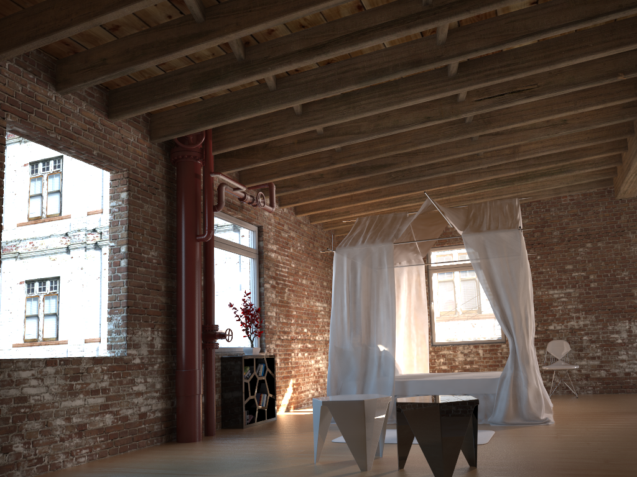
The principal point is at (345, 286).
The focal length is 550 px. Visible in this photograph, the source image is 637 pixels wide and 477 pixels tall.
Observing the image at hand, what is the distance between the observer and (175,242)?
5941mm

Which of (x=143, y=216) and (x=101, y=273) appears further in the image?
(x=101, y=273)

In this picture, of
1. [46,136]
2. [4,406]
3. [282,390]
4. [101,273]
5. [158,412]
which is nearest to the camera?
[4,406]

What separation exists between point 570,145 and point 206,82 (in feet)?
15.4

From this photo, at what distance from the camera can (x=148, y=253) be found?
18.1ft

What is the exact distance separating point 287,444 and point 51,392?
204 centimetres

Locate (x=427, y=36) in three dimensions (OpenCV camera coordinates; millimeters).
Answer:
(695, -2161, 4756)

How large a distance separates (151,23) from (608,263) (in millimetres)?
7652

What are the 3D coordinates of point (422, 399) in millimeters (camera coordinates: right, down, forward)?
(515, 765, 3685)

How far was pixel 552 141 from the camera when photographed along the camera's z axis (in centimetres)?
714

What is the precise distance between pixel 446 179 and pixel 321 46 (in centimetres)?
412

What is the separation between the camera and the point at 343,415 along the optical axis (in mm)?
3885

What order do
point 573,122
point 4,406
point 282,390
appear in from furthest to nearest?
point 282,390 > point 573,122 > point 4,406

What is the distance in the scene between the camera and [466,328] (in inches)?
383

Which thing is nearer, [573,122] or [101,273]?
[573,122]

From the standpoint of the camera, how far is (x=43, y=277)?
1977 centimetres

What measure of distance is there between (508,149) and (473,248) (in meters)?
1.91

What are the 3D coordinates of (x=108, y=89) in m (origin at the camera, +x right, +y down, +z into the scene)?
(-2.24, -1.84, 5.15)

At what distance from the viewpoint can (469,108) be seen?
18.9ft

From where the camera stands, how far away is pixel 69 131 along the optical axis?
15.4 feet

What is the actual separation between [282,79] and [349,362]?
3.23 metres

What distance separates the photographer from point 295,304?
8.69m

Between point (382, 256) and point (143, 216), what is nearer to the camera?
point (143, 216)
